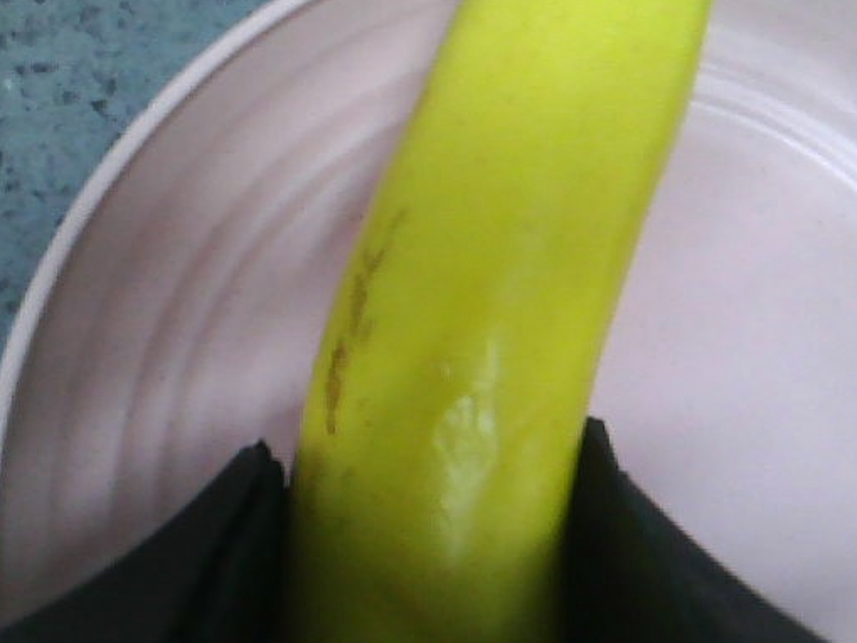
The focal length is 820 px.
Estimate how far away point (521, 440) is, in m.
0.11
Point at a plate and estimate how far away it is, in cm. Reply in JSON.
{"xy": [787, 393], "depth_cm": 15.2}
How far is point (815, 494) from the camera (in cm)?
15.0
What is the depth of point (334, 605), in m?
0.11
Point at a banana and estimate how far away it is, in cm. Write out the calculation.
Location: (477, 297)
Opposite edges: (325, 332), (591, 385)
Span in the image = √((591 − 325)² + (385 − 332)²) = 271 px
Physical span ≈ 3.8 cm
Distance from the camera = focal length × physical span / span in the image = 820 × 3.8 / 271 = 11.5 cm
